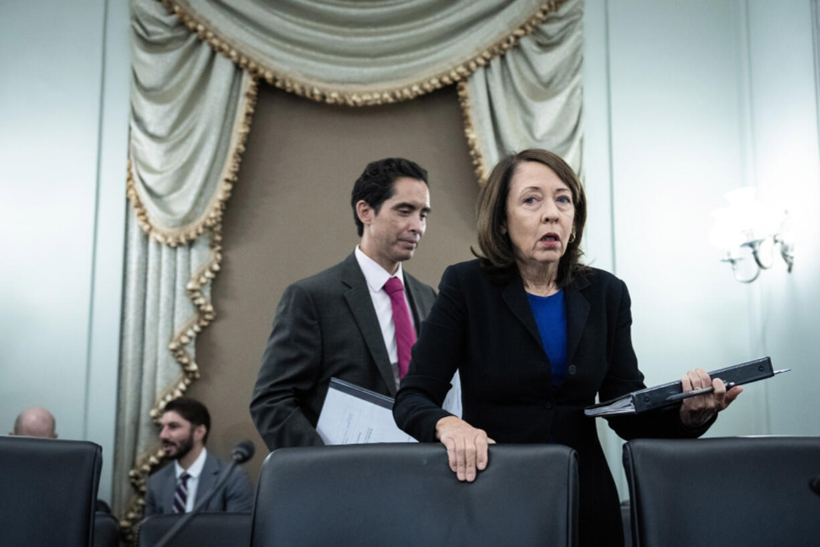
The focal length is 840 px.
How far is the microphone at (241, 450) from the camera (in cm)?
190.3
